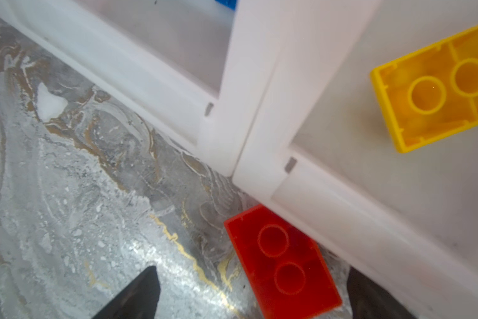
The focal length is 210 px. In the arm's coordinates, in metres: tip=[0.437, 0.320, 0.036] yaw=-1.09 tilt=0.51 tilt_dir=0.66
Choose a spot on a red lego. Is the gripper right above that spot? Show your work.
Red lego: at (280, 254)
Where the gripper would land: (249, 278)
Error right in the image ≈ 0.014 m
Error up in the image ≈ 0.012 m
Image right, in the arm's axes = (cos(yaw), sin(yaw)) = (cos(-1.09), sin(-1.09)) = (0.462, -0.887)
Image up, in the arm's axes = (-sin(yaw), cos(yaw)) = (0.887, 0.462)
Move = error right × image right + error up × image up = 0.014 × (0.462, -0.887) + 0.012 × (0.887, 0.462) = (0.017, -0.007) m
Goal = tip + move = (0.437, 0.320) + (0.017, -0.007) = (0.454, 0.313) m
Length of the move = √(0.017² + (-0.007)²) = 0.018 m
Lined up (within 0.02 m)? 0.018 < 0.02, so yes
